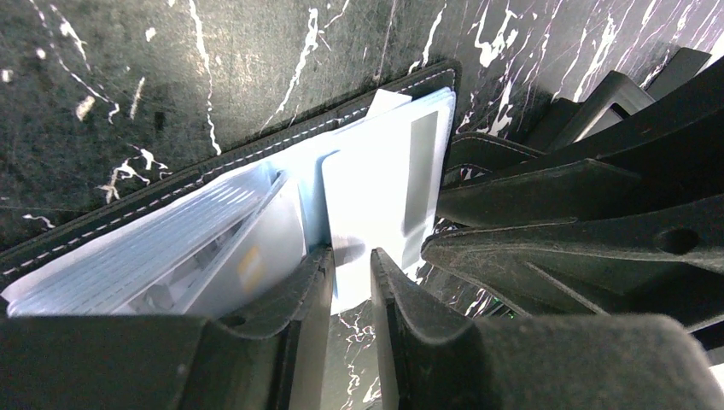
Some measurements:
Between pixel (x=208, y=80) and pixel (x=642, y=102), the one that lies farther from the camera is pixel (x=642, y=102).
The straight-line distance between pixel (x=294, y=87) and pixel (x=642, y=102) is 185 mm.
Looking at pixel (x=657, y=225) and pixel (x=422, y=278), the camera sits closer to pixel (x=657, y=225).
The real-world distance between pixel (x=429, y=171) and pixel (x=657, y=225) is approximately 74 mm.
From the lens, pixel (x=294, y=87) is about 100 mm away.
